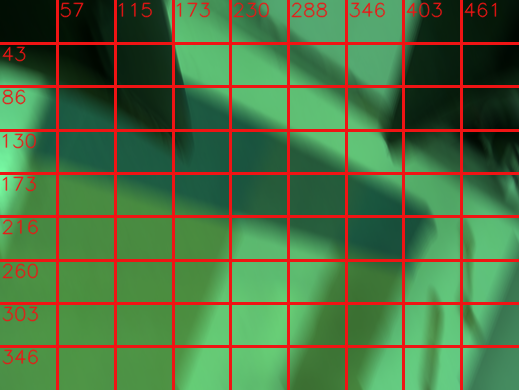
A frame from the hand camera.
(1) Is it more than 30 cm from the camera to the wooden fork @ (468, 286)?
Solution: yes
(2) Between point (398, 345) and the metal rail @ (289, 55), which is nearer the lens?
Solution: The nearer one is the metal rail @ (289, 55).
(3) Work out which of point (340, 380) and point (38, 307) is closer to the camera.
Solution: Point (38, 307).
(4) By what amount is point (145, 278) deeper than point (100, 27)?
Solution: Close to 24.7 cm.
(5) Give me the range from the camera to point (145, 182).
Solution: The depth is 30.3 cm.
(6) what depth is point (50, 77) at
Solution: Looks like 7.6 cm.
